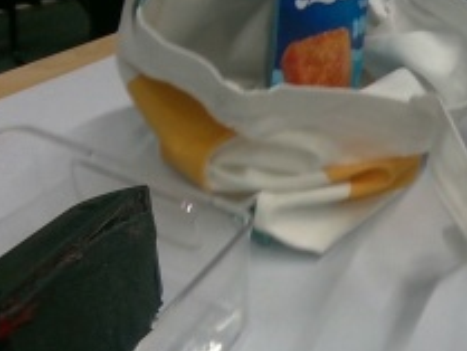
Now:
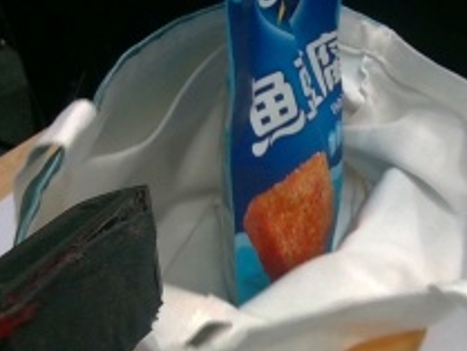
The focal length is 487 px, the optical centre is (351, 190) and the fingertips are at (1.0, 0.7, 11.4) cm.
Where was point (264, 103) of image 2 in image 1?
out of view
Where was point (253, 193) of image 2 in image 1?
[292, 37]
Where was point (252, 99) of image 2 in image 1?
out of view
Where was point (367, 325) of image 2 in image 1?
[362, 141]
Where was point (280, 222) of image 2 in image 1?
[307, 73]
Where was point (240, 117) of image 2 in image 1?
out of view
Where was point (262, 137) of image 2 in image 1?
out of view
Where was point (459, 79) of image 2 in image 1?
[465, 1]
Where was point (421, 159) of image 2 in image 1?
[425, 60]
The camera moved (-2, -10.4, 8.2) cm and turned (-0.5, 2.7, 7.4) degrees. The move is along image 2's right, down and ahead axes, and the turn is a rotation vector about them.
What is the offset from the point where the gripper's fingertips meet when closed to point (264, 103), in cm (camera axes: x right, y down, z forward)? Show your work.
Same point in image 1: out of view, so can't triangulate
Estimated depth ≈ 25.1 cm
Right of the camera = (x - centre x) · depth / focal length = (264 - 351) · 25.1 / 487 = -4.5 cm
Down from the camera = (y - centre y) · depth / focal length = (103 - 190) · 25.1 / 487 = -4.5 cm
From the fingertips = (right, down, depth) - fingertips = (-4.5, -4.5, 25.1) - (1.0, 0.7, 11.4) = (-5.5, -5.2, 13.7) cm
Between the fingers? no
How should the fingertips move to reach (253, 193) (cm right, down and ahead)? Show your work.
Same point in image 1: (292, 37)
Lens distortion: small
Without the rotation = (292, 37) rotated by (0.5, -2.7, -7.4) degrees = (249, 42)
Parallax in y = 42 - 193 = -151 px
Pixels from centre = 42 - 190 = -148 px
Depth = (focal length · move down - pixels from centre · move ahead) / parallax = (487 · (-10.4) - (-148) · 8.2) / (-151) = (-5064.8 - (-1213.6)) / (-151) = -3851.2 / (-151) = 25.5 cm
Right of the camera = (x - centre x) · depth / focal length = (253 - 351) · 25.5 / 487 = -5.1 cm
Down from the camera = (y - centre y) · depth / focal length = (193 - 190) · 25.5 / 487 = 0.2 cm
From the fingertips = (right, down, depth) - fingertips = (-5.1, 0.2, 25.5) - (1.0, 0.7, 11.4) = (-6.1, -0.5, 14.1) cm
Between the fingers? no
